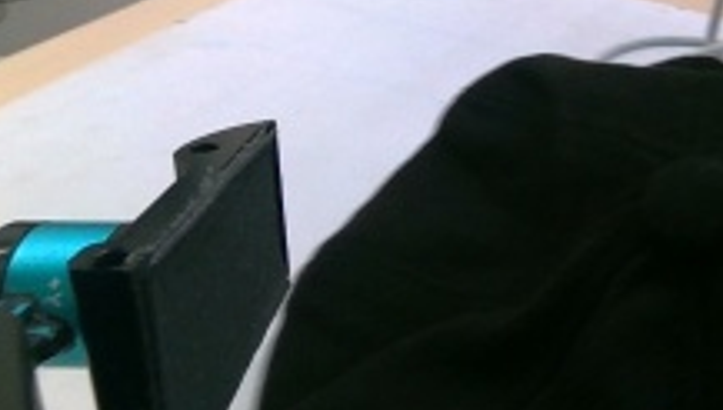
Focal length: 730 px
what is distance of pixel (168, 161) to the camera
328 mm
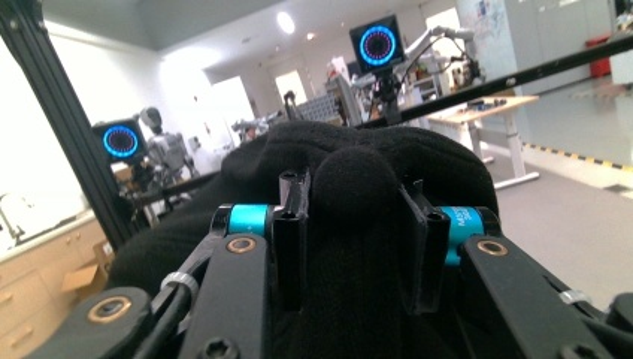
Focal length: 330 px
what is distance of pixel (396, 102) to the camera
953 mm
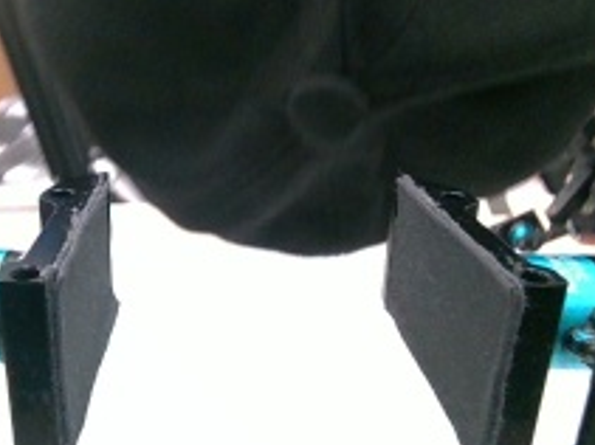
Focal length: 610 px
what is distance of pixel (218, 339) to the camera
506 mm
